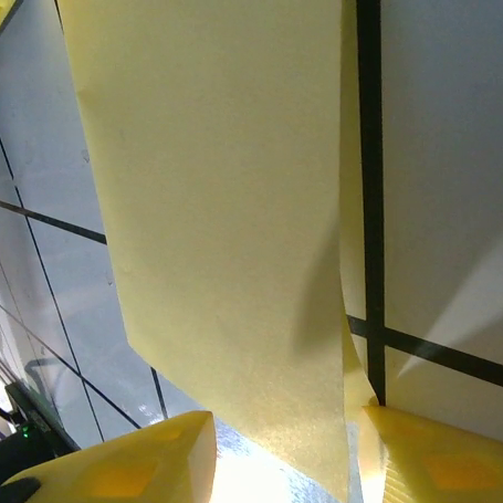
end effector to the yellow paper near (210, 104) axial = 2.8 cm
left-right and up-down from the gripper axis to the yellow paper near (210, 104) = left: 1.6 cm, up: 6.3 cm
